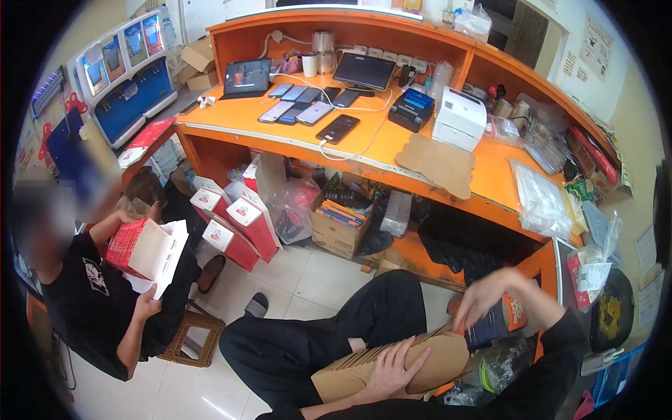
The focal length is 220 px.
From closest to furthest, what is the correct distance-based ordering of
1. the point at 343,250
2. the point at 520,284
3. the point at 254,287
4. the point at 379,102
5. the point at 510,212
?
the point at 520,284
the point at 510,212
the point at 379,102
the point at 343,250
the point at 254,287

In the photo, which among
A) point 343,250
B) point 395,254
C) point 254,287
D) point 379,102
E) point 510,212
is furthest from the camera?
point 254,287

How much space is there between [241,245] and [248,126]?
78.2 cm

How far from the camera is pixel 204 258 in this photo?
1.318m

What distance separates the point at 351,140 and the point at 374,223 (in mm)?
740

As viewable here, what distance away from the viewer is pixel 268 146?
70.6 cm

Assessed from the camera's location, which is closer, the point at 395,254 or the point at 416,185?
the point at 416,185

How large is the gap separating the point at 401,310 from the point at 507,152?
0.847 meters

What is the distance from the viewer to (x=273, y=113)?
73.5 cm

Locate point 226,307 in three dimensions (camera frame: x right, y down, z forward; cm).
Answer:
(-71.0, 58.1, 109.3)

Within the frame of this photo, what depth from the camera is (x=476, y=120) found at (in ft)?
1.845

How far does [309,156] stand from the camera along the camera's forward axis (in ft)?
2.281

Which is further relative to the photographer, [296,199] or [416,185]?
[296,199]

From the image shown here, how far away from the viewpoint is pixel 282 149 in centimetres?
70.4

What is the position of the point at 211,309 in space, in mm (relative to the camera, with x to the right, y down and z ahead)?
(-826, 607, 1078)

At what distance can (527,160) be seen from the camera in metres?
0.742

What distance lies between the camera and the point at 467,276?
1.146m

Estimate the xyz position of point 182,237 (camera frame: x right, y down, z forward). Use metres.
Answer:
(-0.499, 0.076, 0.535)

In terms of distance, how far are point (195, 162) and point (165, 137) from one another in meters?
0.270

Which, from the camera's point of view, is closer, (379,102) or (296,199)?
(379,102)

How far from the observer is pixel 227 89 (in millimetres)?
902

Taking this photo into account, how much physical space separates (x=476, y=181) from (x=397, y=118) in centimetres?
35.4

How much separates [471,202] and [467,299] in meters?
0.362
